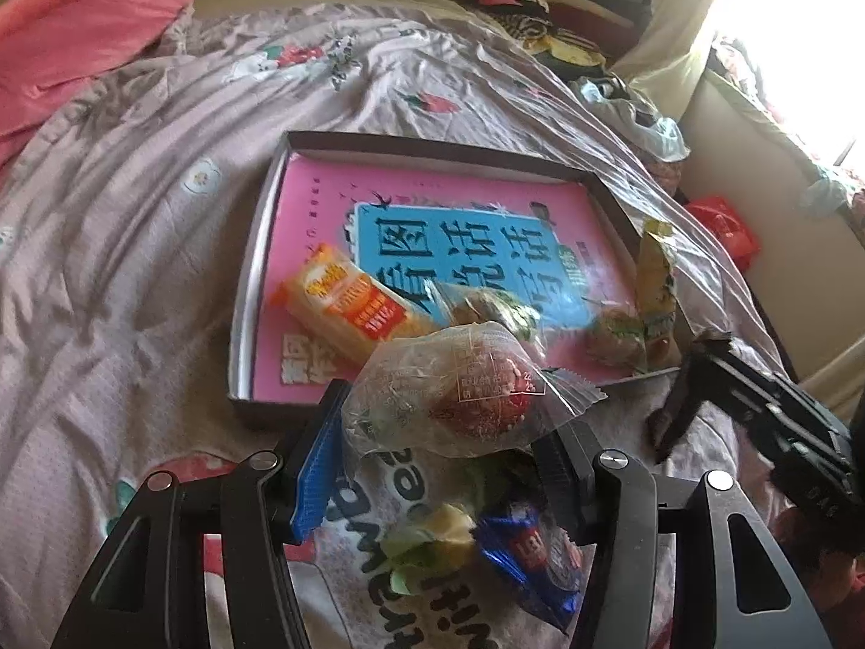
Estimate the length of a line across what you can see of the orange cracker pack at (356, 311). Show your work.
Actual size ≈ 4.4 cm
Opposite edges: (327, 347), (379, 283)
Size in the image = √((379 - 327)² + (347 - 283)²) = 82 px
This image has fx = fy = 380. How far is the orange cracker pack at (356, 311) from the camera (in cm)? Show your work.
Distance from the camera = focal length · actual size / size in the image = 380 · 4.4 / 82 = 20.4 cm
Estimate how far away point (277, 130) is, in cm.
30.4
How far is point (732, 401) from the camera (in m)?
0.127
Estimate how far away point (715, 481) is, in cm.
6.0
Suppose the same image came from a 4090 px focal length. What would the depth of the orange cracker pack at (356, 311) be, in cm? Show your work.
Distance from the camera = focal length · actual size / size in the image = 4090 · 4.4 / 82 = 219.5 cm
